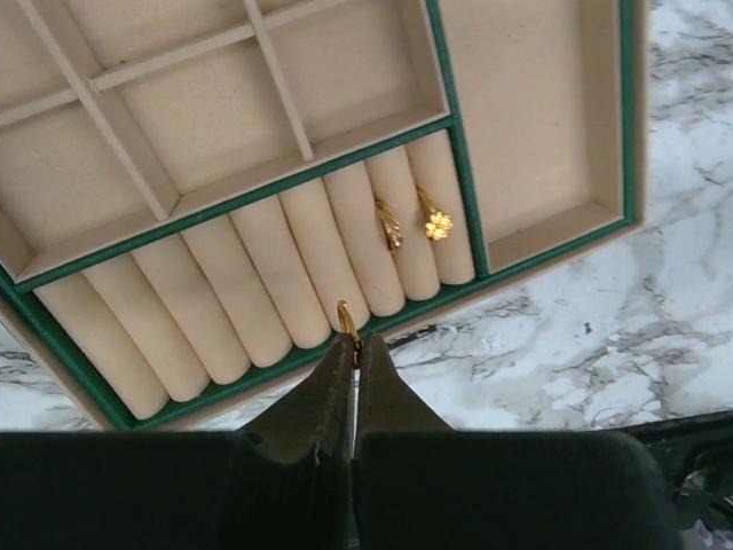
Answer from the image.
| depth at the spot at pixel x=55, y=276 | 151 mm |
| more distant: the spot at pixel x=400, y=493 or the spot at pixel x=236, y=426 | the spot at pixel x=236, y=426 |
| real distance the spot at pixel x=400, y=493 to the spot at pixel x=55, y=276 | 154 mm |
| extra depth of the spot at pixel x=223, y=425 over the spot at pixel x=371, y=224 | 93 mm |
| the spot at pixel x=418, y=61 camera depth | 160 mm |
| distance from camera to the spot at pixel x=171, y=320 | 173 mm |
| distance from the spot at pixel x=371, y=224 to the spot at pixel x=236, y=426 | 155 mm |
